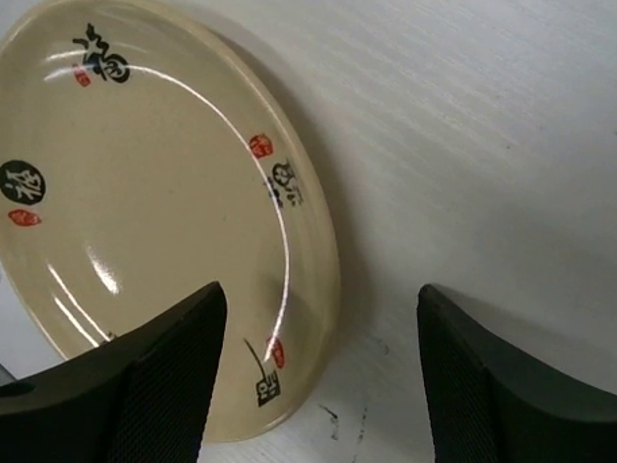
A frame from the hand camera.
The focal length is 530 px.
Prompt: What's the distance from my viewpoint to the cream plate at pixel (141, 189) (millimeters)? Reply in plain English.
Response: Looking through the camera, the cream plate at pixel (141, 189) is about 188 millimetres away.

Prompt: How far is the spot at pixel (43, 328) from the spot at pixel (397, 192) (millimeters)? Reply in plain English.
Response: The distance separating the spot at pixel (43, 328) and the spot at pixel (397, 192) is roughly 163 millimetres.

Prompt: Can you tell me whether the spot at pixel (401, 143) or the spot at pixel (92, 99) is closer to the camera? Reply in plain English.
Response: Between the spot at pixel (401, 143) and the spot at pixel (92, 99), the lens is nearest to the spot at pixel (401, 143).

